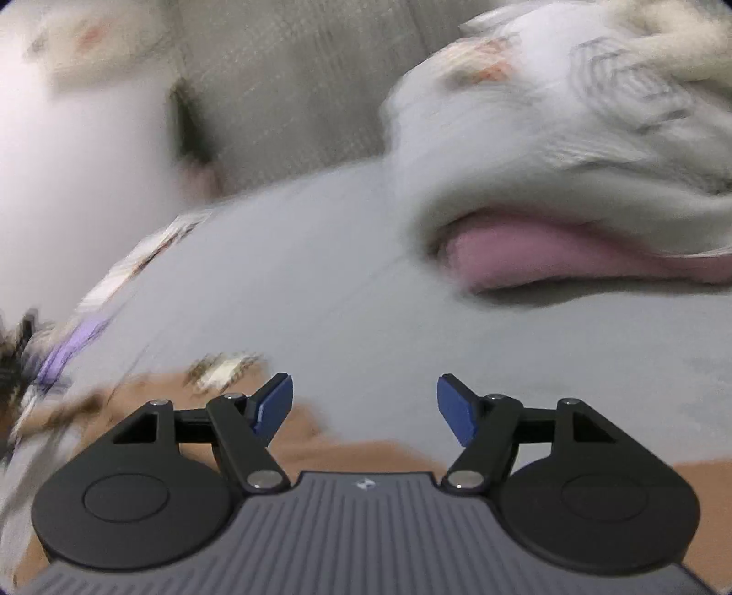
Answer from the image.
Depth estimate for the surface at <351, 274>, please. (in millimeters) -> Roughly 481 mm.
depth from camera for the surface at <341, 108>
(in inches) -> The surface at <341, 108> sits about 78.7 in away.
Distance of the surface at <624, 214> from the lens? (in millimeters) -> 225 mm from the camera.
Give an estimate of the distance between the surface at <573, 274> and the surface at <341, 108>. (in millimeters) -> Just about 2167 mm.
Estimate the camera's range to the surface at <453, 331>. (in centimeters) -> 32.2 cm.
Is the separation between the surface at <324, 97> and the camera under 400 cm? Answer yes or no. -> Yes
